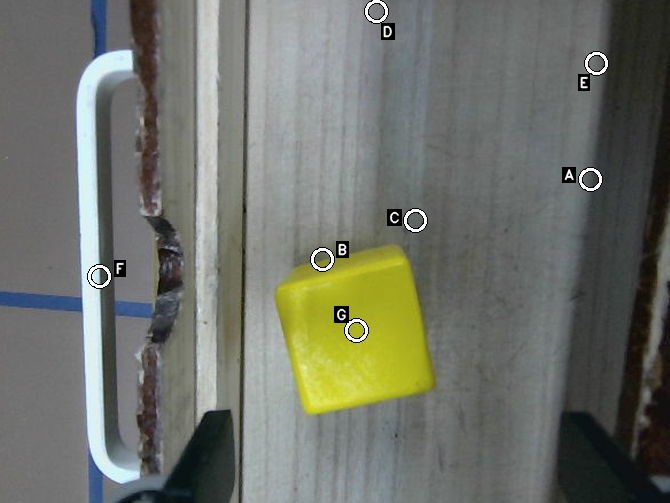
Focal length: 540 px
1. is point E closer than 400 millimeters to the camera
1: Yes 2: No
1
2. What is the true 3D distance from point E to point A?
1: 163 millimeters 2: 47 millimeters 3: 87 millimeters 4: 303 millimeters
2
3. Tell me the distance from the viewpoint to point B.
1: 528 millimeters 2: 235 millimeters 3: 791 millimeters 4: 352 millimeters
2
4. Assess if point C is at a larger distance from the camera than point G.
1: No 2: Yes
2
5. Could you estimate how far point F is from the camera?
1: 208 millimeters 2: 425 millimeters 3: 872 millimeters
1
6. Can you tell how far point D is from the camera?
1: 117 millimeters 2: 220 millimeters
2
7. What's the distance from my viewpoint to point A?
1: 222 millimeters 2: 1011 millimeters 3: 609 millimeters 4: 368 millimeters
1
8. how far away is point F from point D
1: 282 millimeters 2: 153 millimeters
2
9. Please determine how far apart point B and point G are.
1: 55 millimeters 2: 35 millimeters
1
